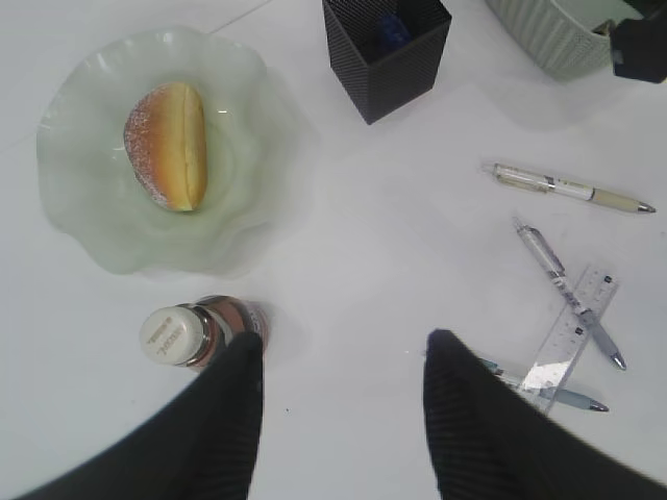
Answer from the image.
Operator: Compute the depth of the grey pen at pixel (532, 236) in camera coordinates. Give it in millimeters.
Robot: approximately 436 millimeters
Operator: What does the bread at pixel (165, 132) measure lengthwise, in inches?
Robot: approximately 4.2 inches
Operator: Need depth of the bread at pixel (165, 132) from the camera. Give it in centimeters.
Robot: approximately 41.9 centimeters
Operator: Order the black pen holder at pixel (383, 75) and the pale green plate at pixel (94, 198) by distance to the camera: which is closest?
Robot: the black pen holder
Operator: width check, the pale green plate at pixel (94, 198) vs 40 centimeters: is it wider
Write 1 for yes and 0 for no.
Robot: 0
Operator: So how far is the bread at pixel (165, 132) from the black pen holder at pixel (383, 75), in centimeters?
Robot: approximately 18.1 centimeters
